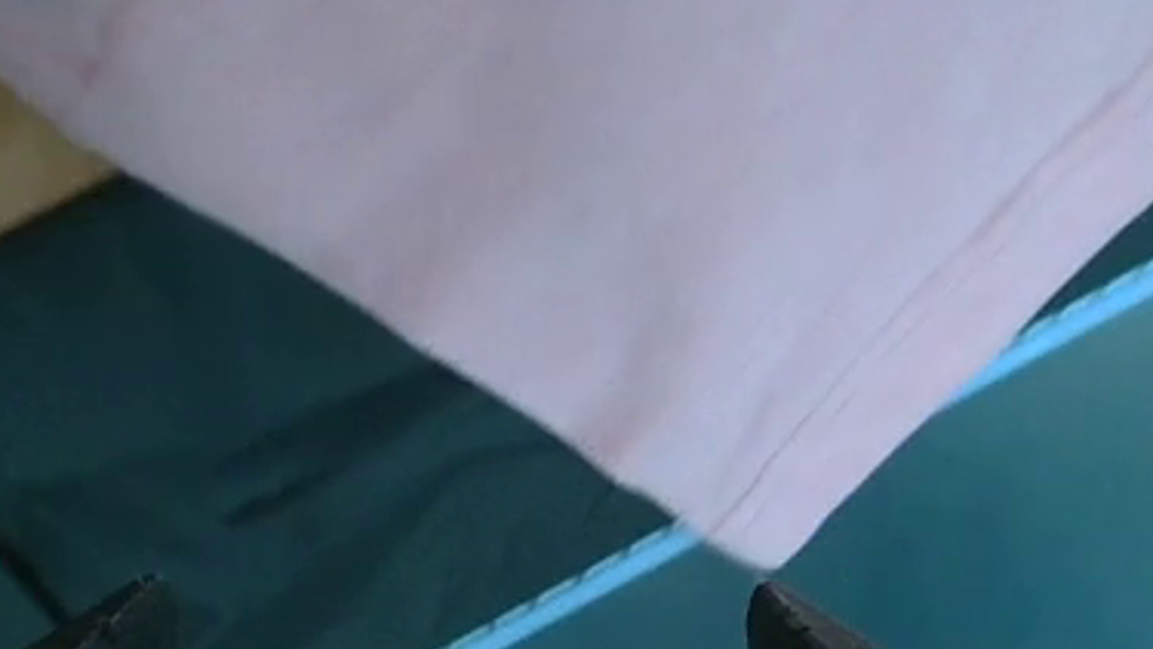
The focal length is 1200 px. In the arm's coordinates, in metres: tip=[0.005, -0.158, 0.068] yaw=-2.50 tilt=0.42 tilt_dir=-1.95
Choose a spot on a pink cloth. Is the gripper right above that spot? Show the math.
Pink cloth: pixel (702, 56)
Where the gripper would land: (325, 355)
Offset right in the picture ~ 0.065 m
Offset up in the picture ~ 0.042 m
Picture right, in the arm's axes = (cos(yaw), sin(yaw)) = (cos(-2.50), sin(-2.50)) = (-0.801, -0.598)
Picture up, in the arm's axes = (-sin(yaw), cos(yaw)) = (0.598, -0.801)
Move = offset right * picture right + offset up * picture up = 0.065 * (-0.801, -0.598) + 0.042 * (0.598, -0.801) = (-0.027, -0.073) m
Target = tip + move = (0.005, -0.158) + (-0.027, -0.073) = (-0.022, -0.231) m
Length of the move = sqrt((-0.027)**2 + (-0.073)**2) = 0.078 m
Lined up (within 0.02 m)? 0.078 >= 0.02, so no
